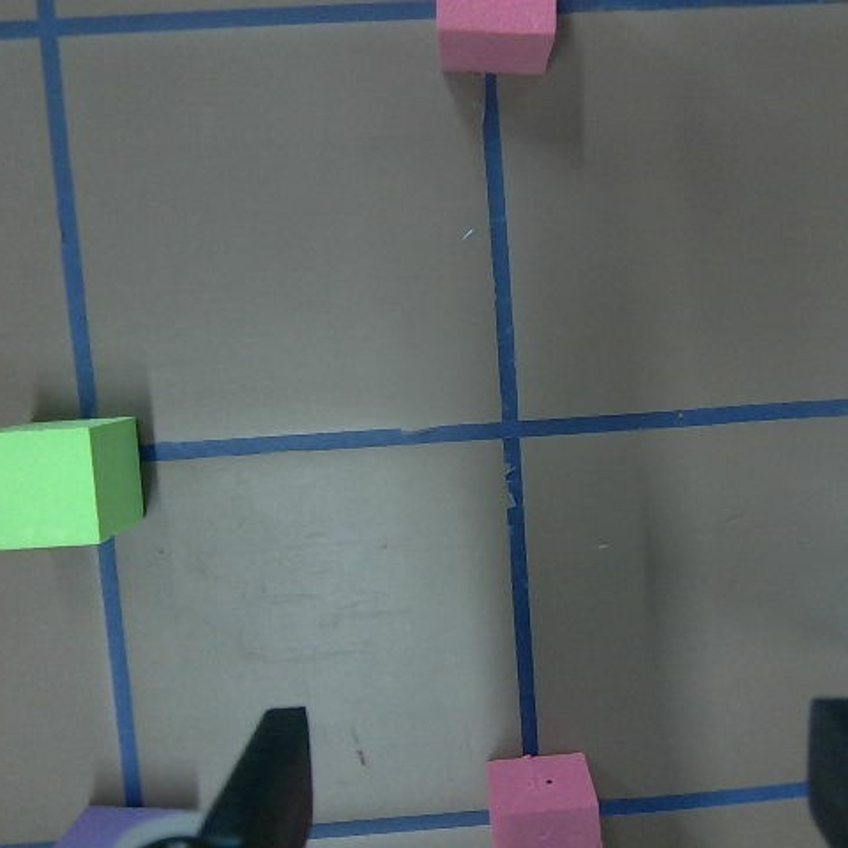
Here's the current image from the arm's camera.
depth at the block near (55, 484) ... 413 mm.
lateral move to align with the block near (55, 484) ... 234 mm left.
